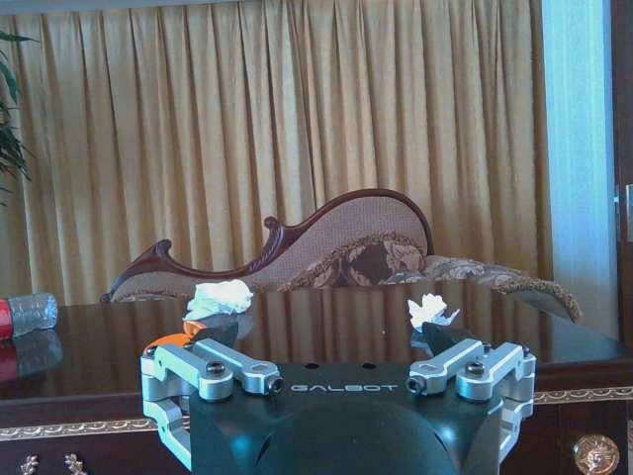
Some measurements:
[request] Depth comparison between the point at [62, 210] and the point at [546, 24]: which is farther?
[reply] point at [62, 210]
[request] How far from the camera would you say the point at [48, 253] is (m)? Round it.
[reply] 2.5
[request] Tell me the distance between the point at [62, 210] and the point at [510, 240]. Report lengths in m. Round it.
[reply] 2.9
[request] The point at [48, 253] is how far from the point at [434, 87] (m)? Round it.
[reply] 2.7
